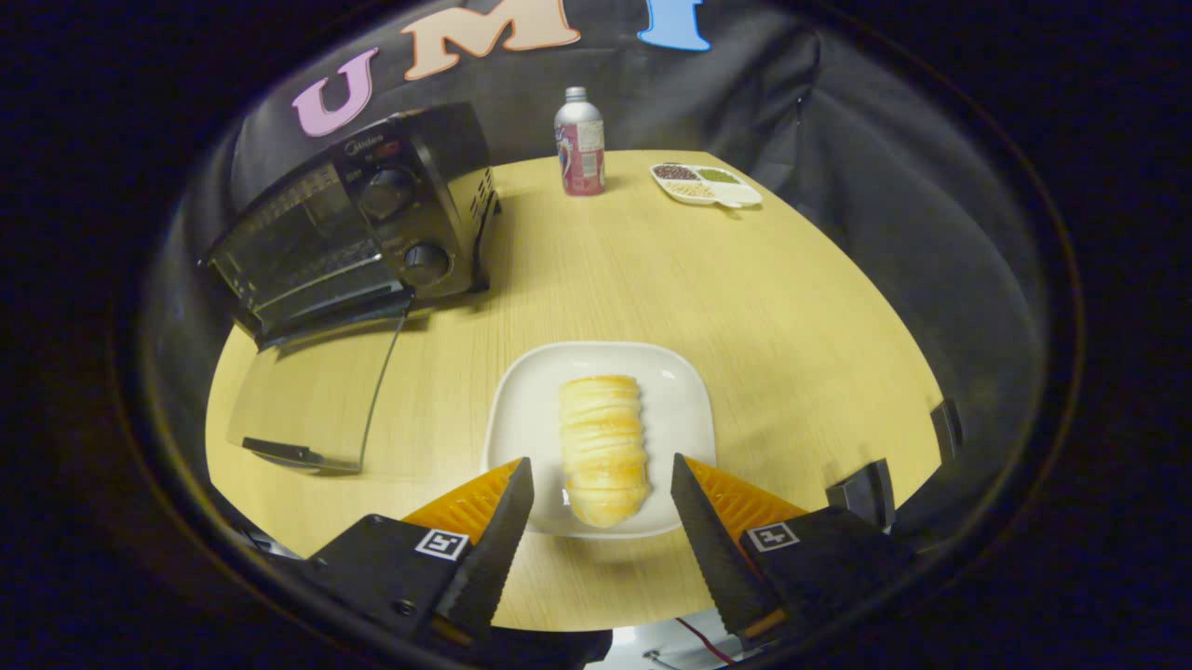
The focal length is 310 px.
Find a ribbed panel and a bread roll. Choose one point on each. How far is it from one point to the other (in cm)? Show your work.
Ribbed panel: pixel (467, 503), depth: about 9.3 cm
Bread roll: pixel (604, 447), depth: about 16.4 cm
Offset across the image: about 5.3 cm
Depth offset = 16.4 - 9.3 = 7.1 cm
Total distance = sqrt(offset across the image^2 + depth offset^2) = sqrt(5.3^2 + 7.1^2) = 8.9 cm
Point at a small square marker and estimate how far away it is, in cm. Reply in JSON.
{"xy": [441, 542], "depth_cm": 5.9}
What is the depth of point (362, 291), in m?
0.23
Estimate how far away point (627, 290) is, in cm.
27.4
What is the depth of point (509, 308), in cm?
26.2
